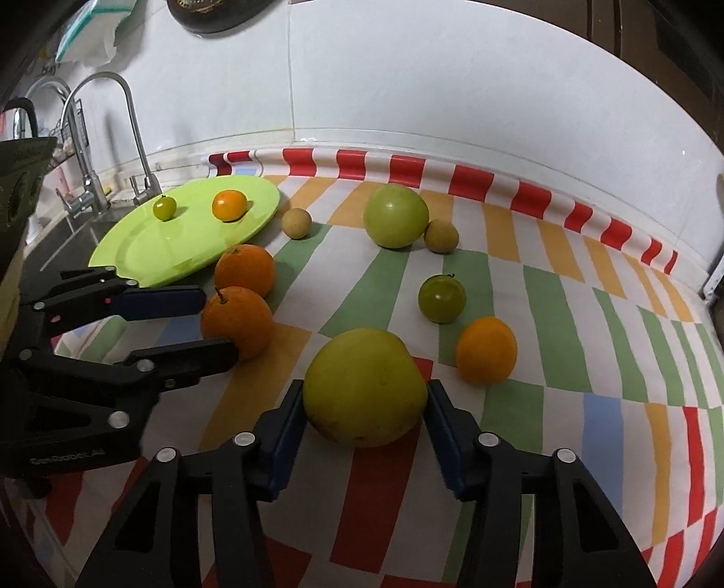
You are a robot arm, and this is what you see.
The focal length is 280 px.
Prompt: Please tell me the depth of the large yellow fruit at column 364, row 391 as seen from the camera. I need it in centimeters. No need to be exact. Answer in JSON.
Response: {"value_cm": 9}

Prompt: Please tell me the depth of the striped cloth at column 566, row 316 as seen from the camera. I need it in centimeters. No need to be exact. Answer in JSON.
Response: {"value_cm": 17}

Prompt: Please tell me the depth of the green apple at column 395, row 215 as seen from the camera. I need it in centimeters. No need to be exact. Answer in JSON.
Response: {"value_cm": 19}

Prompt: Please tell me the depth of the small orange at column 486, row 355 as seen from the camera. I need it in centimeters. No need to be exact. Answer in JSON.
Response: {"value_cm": 12}

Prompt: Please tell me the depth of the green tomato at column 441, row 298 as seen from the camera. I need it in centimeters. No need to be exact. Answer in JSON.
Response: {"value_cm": 15}

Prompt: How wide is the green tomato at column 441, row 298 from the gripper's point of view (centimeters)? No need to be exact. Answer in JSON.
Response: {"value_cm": 3}

